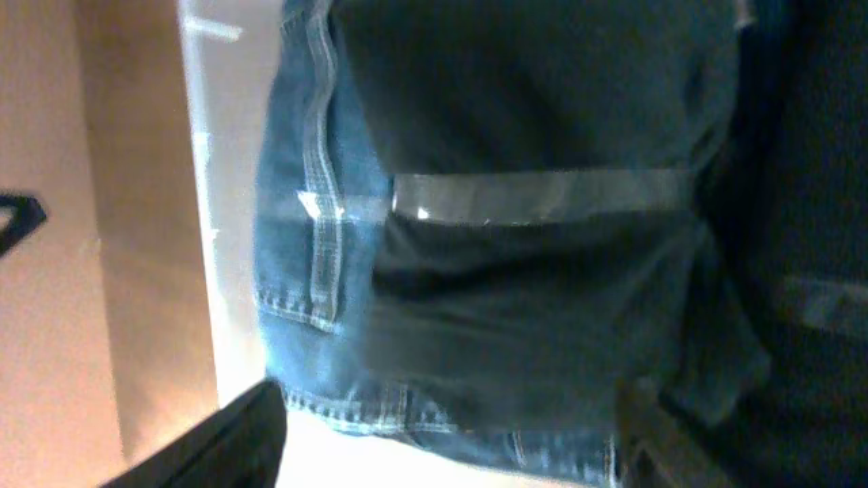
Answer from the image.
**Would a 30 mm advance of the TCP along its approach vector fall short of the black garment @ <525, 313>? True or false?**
True.

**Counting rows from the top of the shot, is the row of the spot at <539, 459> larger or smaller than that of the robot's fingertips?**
Larger.

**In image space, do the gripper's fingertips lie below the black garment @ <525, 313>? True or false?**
True.

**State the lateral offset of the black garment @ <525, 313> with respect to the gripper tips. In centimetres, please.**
Right 3.4 cm.

